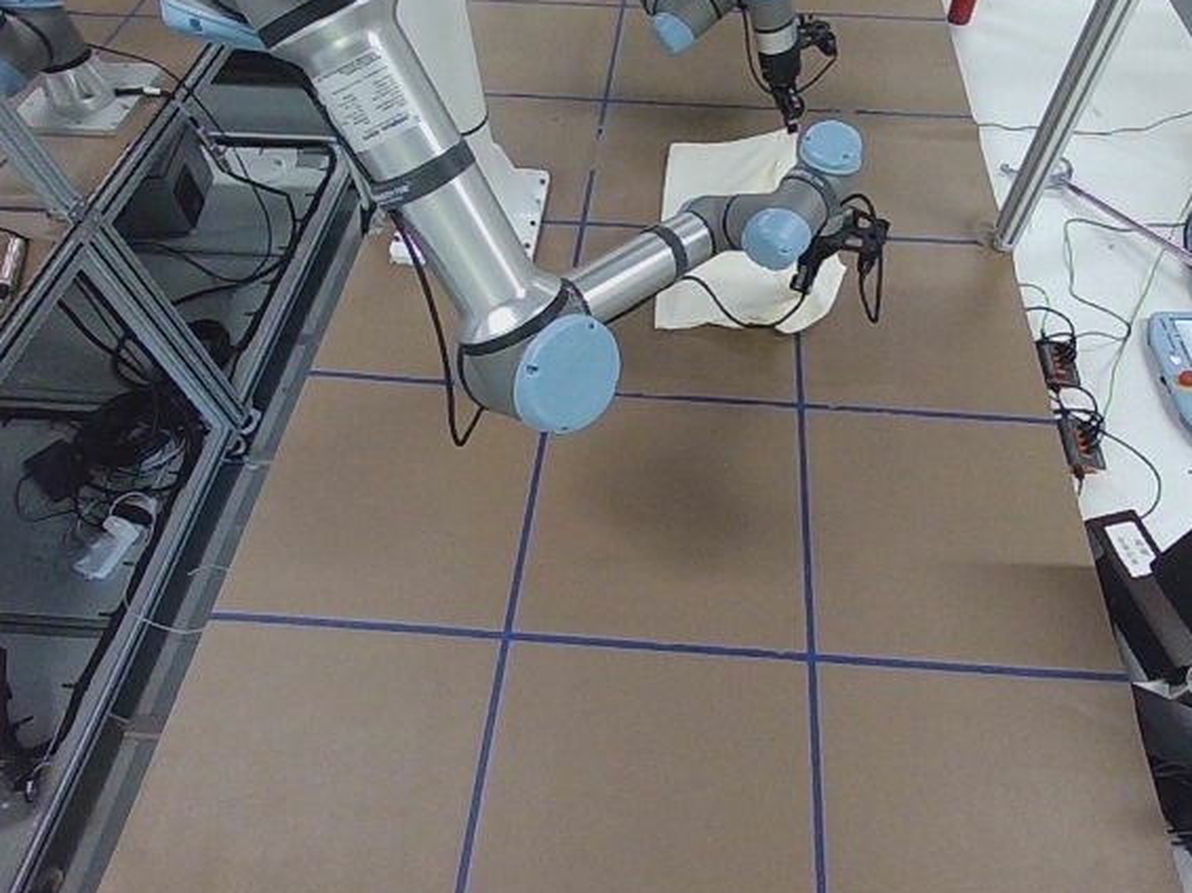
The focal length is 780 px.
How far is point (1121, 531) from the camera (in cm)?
114.6
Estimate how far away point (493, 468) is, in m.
1.163
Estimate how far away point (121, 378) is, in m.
2.136
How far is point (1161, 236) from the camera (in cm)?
158.7
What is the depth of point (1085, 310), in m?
1.496
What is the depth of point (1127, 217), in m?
1.635
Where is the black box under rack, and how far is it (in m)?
(167, 203), 2.407 m
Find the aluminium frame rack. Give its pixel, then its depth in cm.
(184, 247), 245.3 cm
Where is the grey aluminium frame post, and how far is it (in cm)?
(1073, 106), 118.6 cm
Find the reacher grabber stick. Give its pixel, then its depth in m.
(1064, 177), 1.687 m
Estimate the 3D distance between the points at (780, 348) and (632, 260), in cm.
42.4
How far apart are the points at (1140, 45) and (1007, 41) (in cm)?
34.7
